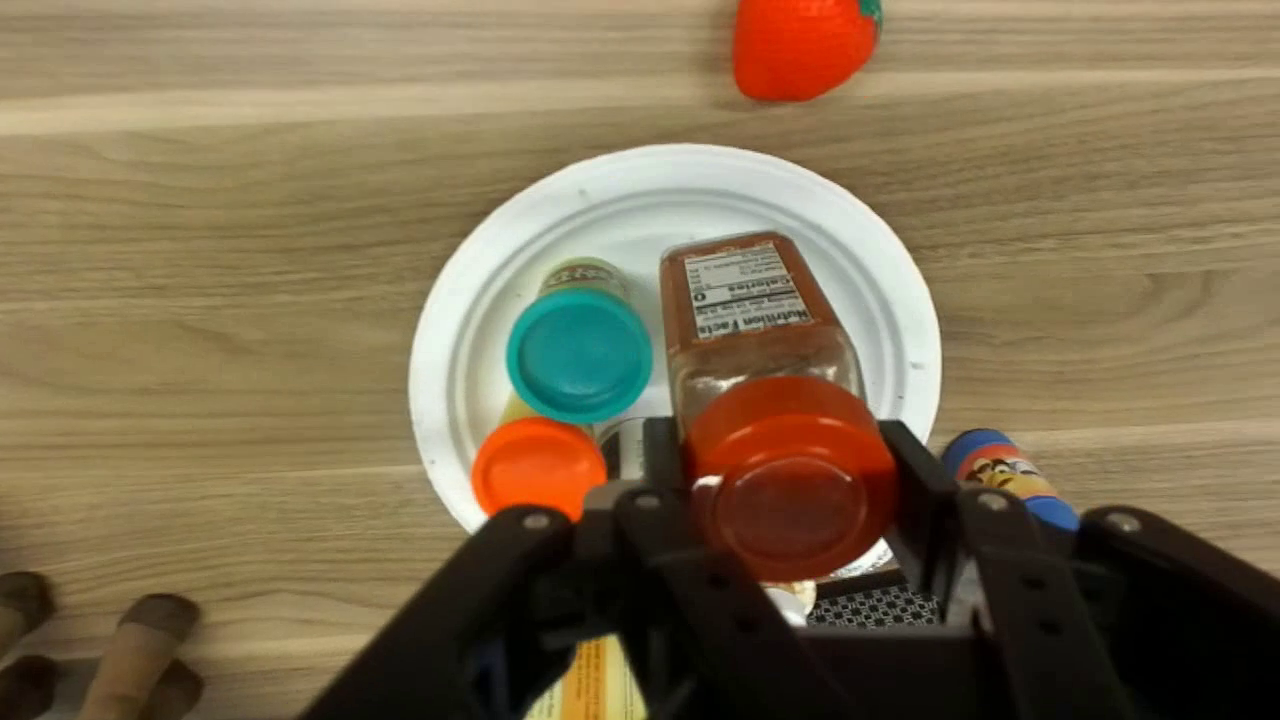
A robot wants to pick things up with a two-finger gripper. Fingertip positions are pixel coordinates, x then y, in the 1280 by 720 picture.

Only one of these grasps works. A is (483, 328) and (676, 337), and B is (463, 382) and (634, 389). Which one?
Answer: A

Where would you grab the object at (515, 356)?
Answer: [[485, 317], [674, 333]]

